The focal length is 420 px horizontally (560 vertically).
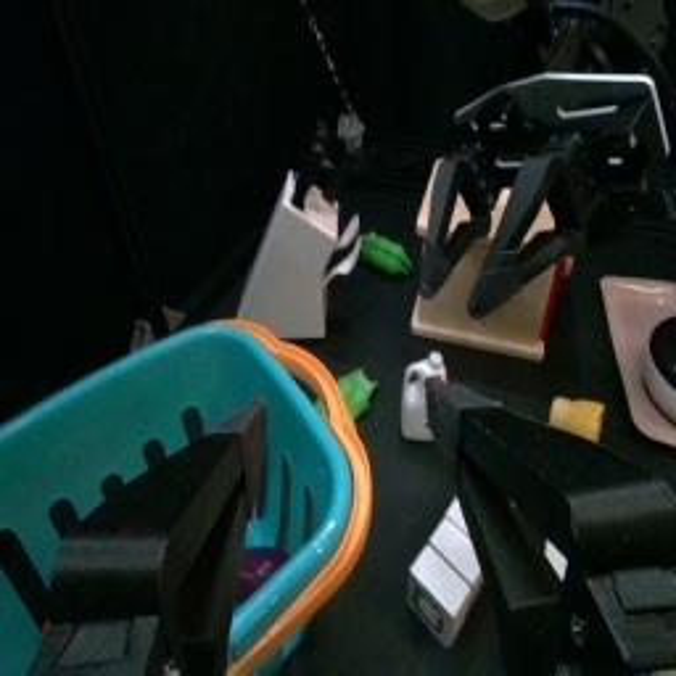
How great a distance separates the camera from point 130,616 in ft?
0.225

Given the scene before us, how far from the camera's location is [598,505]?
2.87 inches

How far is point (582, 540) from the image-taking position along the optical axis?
71 millimetres

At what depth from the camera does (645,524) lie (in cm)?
7.2

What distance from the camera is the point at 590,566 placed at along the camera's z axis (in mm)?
71

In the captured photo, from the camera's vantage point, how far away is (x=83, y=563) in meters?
0.070

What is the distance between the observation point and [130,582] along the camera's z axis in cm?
6.9

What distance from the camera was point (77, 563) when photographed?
0.070m
